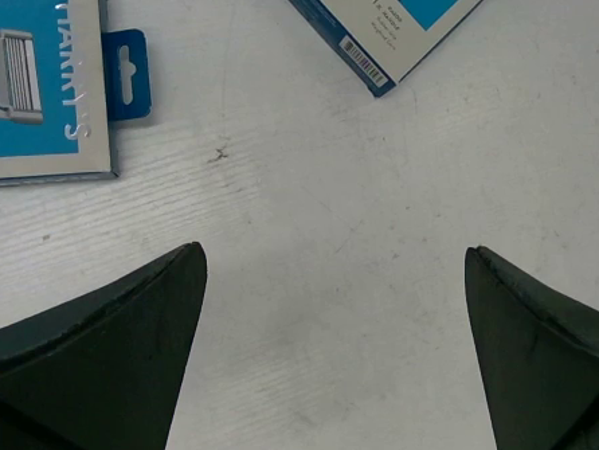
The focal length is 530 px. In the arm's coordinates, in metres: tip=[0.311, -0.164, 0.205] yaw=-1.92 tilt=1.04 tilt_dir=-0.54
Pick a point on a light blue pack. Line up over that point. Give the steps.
Light blue pack: pixel (24, 63)
Where the gripper would land: (256, 257)
Offset right in the image ≈ -0.126 m
Offset up in the image ≈ 0.098 m
Image right, in the arm's axes = (cos(yaw), sin(yaw)) = (cos(-1.92), sin(-1.92)) = (-0.342, -0.940)
Image up, in the arm's axes = (-sin(yaw), cos(yaw)) = (0.940, -0.342)
Move = offset right × image right + offset up × image up = -0.126 × (-0.342, -0.940) + 0.098 × (0.940, -0.342) = (0.135, 0.085) m
New position = tip + move = (0.311, -0.164) + (0.135, 0.085) = (0.446, -0.079) m
Distance to move = √(0.135² + 0.085²) = 0.160 m
Lined up to begin with (within 0.02 m)? 0.160 ≥ 0.02, so no
